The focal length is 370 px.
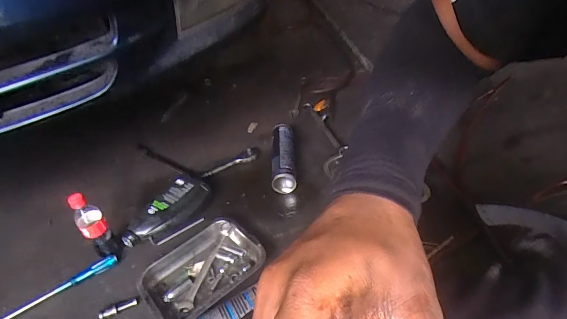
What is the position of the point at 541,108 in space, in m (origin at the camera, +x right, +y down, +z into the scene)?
(0.744, -0.148, 1.056)

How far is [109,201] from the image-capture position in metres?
1.045

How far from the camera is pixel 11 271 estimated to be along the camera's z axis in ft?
3.092

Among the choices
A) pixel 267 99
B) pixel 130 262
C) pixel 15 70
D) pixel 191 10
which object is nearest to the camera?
pixel 15 70

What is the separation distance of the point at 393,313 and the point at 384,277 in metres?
0.018

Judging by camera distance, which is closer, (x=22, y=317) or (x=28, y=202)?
(x=22, y=317)

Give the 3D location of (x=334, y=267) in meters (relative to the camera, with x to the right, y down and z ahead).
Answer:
(0.025, 0.051, 0.175)

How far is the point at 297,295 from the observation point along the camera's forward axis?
0.166m

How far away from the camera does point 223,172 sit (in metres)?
1.065

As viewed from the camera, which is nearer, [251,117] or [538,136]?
[538,136]

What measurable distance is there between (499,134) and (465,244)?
397 millimetres

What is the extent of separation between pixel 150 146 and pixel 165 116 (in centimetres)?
14.9

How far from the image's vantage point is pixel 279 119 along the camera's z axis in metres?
1.397

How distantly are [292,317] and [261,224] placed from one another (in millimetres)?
785

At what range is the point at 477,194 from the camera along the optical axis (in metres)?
0.903

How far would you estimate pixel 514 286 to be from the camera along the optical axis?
30.7 cm

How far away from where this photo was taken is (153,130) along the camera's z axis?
3.979 feet

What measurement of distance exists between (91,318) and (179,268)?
0.652 feet

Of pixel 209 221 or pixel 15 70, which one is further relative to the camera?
pixel 209 221

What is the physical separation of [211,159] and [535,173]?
2.999 ft

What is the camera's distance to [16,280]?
922 millimetres

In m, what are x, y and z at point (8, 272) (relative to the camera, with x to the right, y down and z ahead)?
(-0.703, 0.289, 0.937)

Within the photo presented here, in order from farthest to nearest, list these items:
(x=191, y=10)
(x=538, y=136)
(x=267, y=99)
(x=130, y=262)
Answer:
1. (x=267, y=99)
2. (x=538, y=136)
3. (x=130, y=262)
4. (x=191, y=10)
